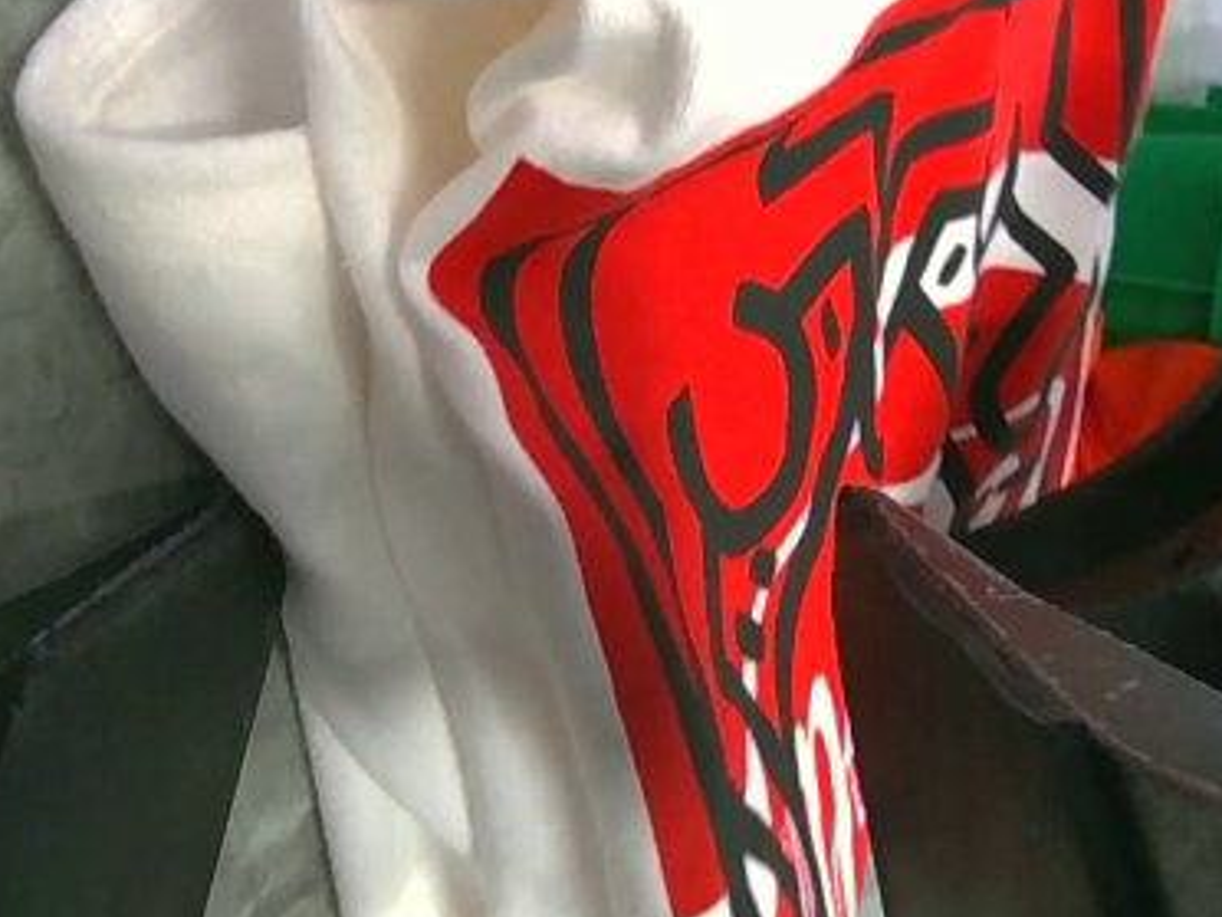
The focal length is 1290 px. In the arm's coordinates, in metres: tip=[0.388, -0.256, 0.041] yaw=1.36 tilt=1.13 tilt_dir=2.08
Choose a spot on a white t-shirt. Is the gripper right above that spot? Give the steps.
White t-shirt: at (537, 152)
Going straight down, the gripper lands at: (545, 509)
Gap right in the image ≈ -0.016 m
Gap up in the image ≈ 0.043 m
Image right, in the arm's axes = (cos(yaw), sin(yaw)) = (cos(1.36), sin(1.36)) = (0.209, 0.978)
Image up, in the arm's axes = (-sin(yaw), cos(yaw)) = (-0.978, 0.209)
Move = gap right · image right + gap up · image up = -0.016 · (0.209, 0.978) + 0.043 · (-0.978, 0.209) = (-0.045, -0.007) m
Target = tip + move = (0.388, -0.256) + (-0.045, -0.007) = (0.343, -0.263) m
Distance to move = √((-0.045)² + (-0.007)²) = 0.046 m
Lined up (within 0.02 m)? 0.046 ≥ 0.02, so no
